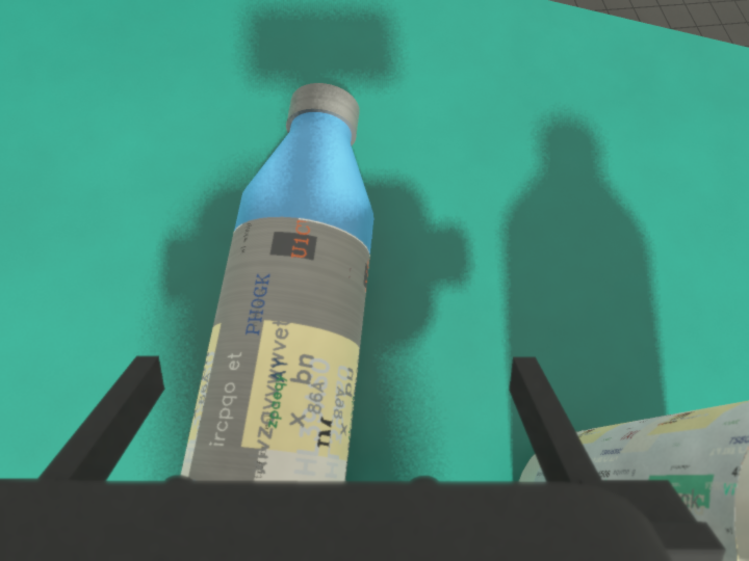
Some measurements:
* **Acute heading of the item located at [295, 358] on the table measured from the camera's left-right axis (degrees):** 84
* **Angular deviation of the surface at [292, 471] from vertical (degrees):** 69
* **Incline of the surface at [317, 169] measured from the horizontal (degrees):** 23
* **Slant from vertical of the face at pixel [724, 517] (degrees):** 0
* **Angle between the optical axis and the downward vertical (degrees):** 22
